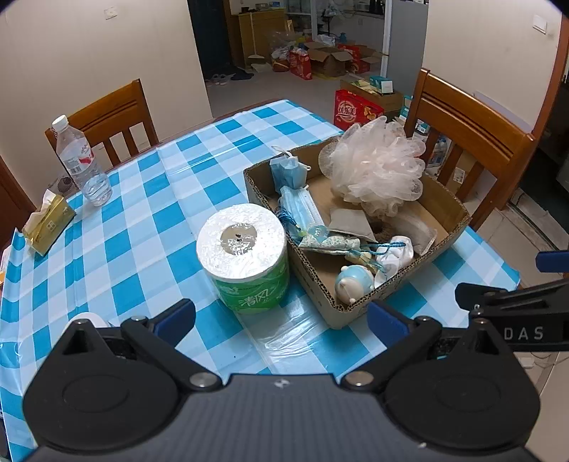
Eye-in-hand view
(1) Set the gripper width for the green-wrapped toilet roll: how wide is it? In centimeters, please.
Solution: ~8.9 centimetres
(2) Please tell me how long the green-wrapped toilet roll is. In centimeters, please.
Solution: ~13.6 centimetres
(3) Which one is less deep in the scene, the green-wrapped toilet roll or the cardboard box @ (437, 207)?
Solution: the green-wrapped toilet roll
